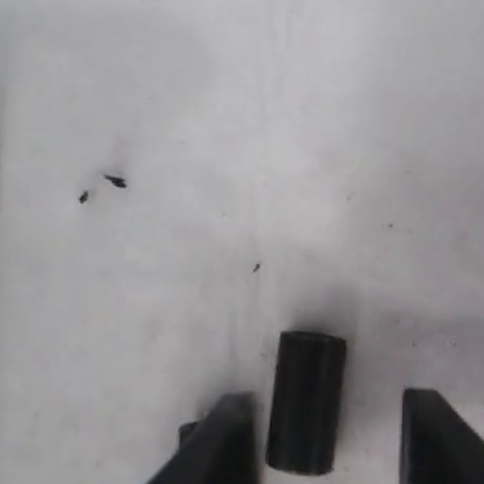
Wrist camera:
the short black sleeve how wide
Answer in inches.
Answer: 0.7 inches
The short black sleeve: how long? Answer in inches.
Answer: 1.4 inches
